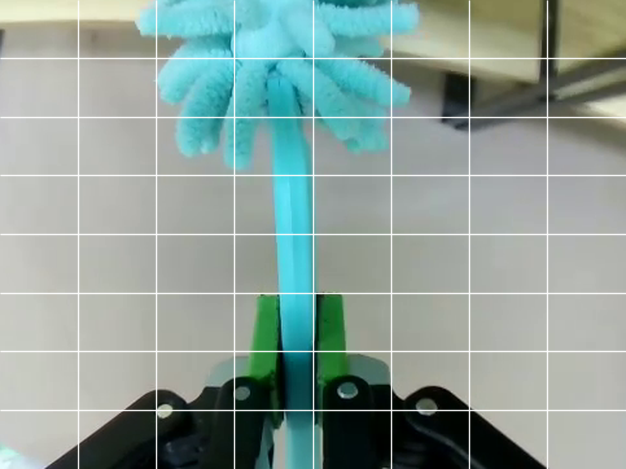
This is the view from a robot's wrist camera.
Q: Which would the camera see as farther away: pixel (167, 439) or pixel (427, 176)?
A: pixel (427, 176)
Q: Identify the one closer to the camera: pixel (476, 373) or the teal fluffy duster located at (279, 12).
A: the teal fluffy duster located at (279, 12)
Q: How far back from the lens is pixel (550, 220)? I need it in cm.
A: 33.6 cm
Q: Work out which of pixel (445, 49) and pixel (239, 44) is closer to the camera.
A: pixel (239, 44)
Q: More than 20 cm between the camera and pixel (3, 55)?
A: yes
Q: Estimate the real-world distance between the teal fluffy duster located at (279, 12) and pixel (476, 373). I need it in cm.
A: 34.0 cm
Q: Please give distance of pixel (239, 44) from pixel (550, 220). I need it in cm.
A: 31.3 cm
